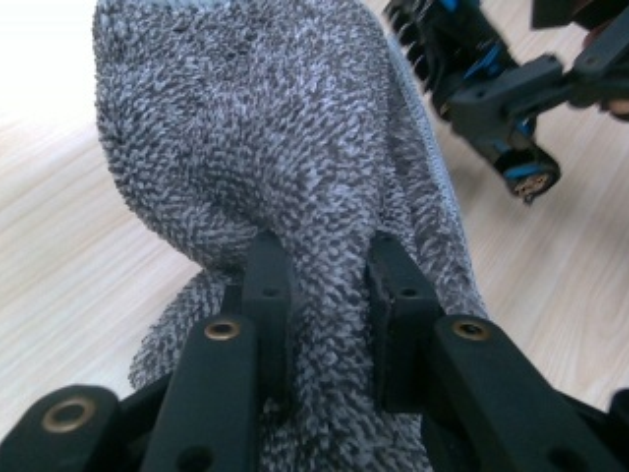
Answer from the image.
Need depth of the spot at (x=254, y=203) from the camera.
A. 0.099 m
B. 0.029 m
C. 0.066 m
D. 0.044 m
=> A.
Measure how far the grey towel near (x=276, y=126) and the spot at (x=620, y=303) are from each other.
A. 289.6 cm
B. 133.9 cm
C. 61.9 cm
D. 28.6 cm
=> D.
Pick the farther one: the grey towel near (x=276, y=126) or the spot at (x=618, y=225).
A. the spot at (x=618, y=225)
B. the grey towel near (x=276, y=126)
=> A.
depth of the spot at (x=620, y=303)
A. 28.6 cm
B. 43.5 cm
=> A.
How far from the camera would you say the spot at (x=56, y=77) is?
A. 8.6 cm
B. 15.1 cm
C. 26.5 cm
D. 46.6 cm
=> C.
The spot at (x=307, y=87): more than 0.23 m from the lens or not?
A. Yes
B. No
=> B.
